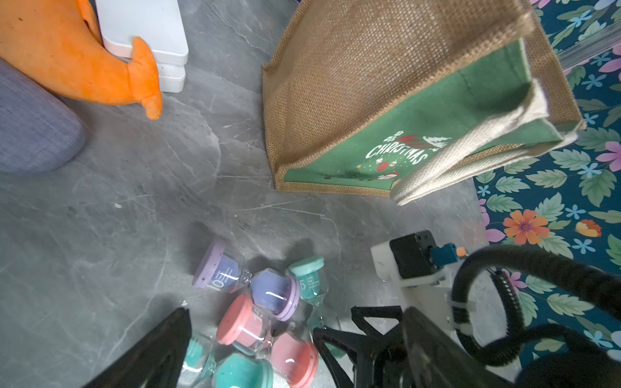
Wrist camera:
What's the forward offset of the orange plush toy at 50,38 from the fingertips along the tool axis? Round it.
13 centimetres

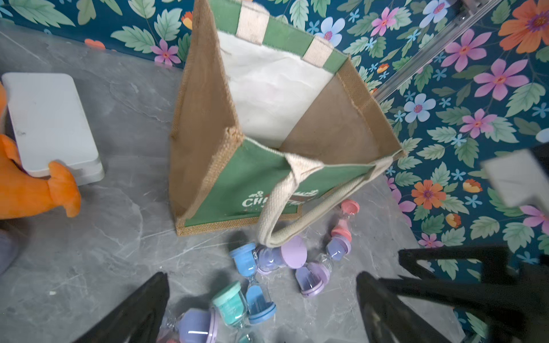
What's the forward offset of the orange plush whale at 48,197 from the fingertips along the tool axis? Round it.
12 centimetres

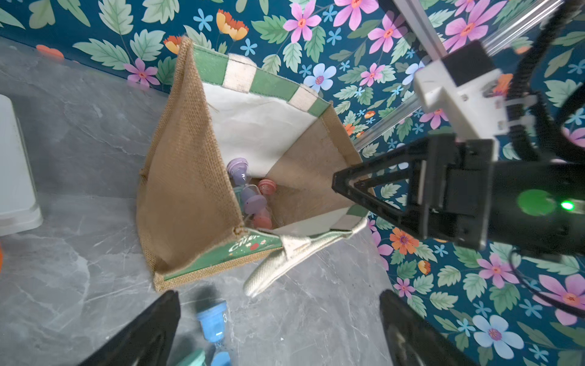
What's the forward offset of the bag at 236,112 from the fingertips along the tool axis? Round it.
24 centimetres

